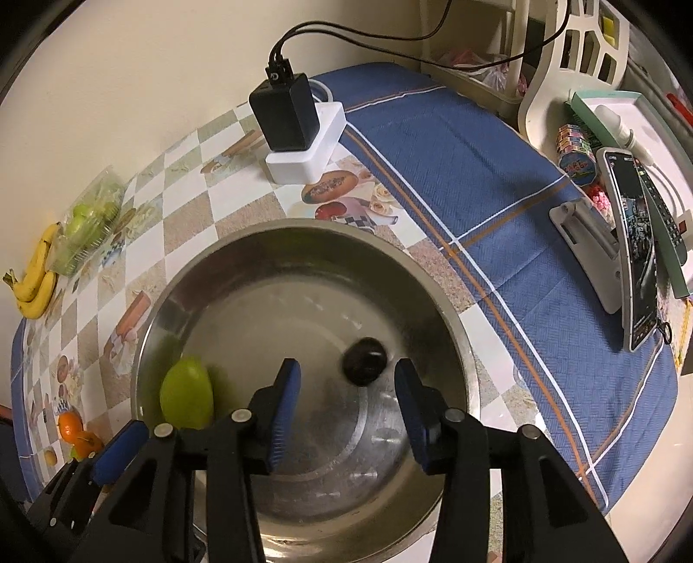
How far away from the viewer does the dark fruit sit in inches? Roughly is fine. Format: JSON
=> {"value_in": 6}
